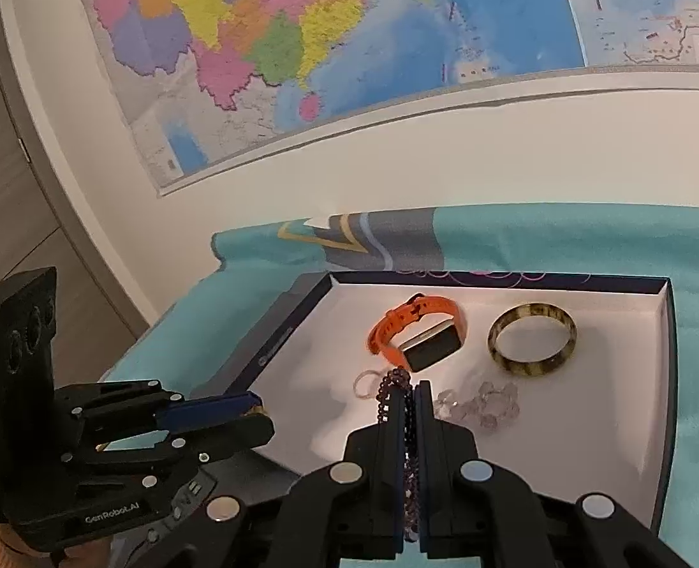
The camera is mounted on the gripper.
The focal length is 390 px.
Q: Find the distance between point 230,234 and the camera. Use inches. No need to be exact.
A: 24 in
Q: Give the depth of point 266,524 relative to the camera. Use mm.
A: 69 mm
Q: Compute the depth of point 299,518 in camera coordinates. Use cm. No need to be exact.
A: 6 cm
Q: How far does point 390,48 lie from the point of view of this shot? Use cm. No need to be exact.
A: 30 cm
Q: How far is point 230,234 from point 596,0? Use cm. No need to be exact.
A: 58 cm
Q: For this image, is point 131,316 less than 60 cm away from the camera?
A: no
